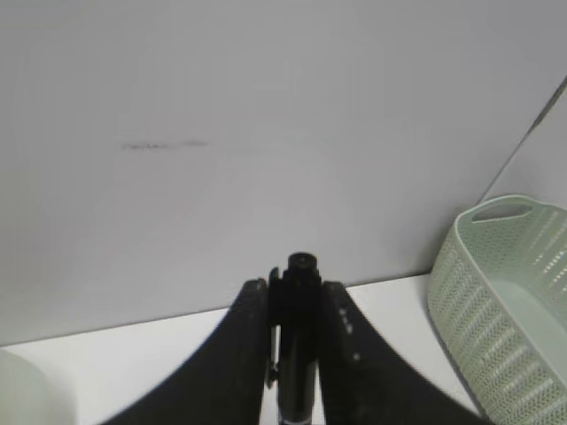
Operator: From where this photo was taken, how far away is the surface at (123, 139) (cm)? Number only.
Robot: 21.6
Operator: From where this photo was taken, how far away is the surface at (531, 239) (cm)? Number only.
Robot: 40.6
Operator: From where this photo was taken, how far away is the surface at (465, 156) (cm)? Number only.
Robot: 31.7
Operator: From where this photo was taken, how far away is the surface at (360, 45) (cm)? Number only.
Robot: 22.2
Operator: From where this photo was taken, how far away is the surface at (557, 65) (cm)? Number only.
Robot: 28.2
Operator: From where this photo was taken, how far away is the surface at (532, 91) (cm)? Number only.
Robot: 29.2
